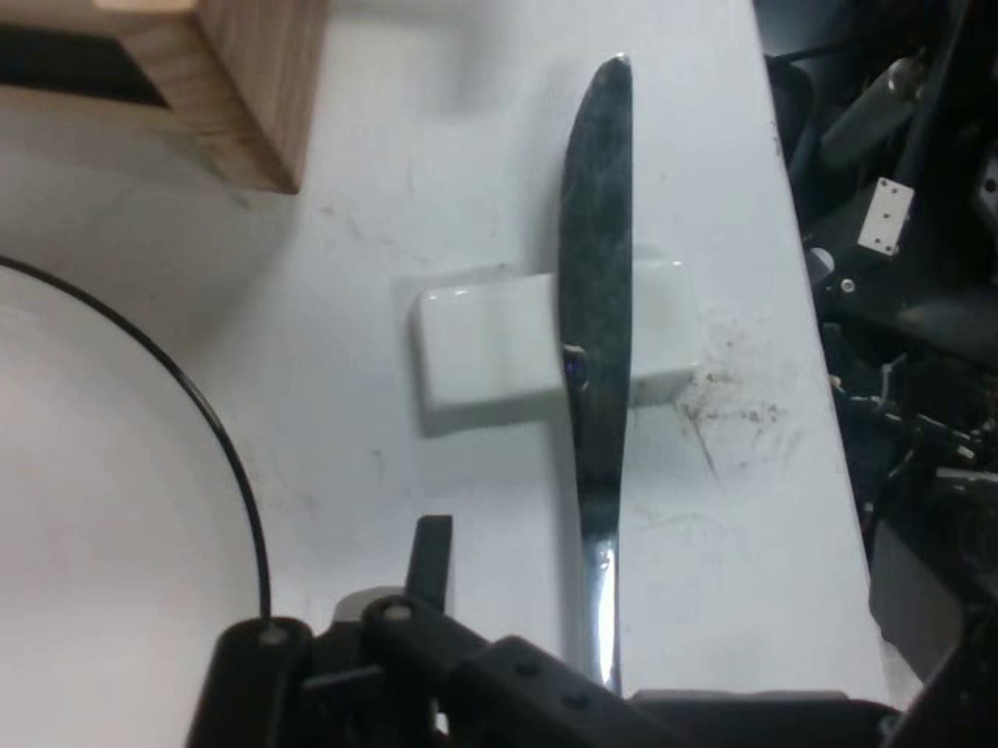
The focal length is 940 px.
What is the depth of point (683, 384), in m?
0.242
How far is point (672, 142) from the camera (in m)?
0.250
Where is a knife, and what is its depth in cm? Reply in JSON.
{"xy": [594, 222], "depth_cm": 22.7}
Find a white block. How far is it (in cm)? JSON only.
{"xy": [487, 338], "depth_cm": 22.9}
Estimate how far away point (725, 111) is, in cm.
25.2
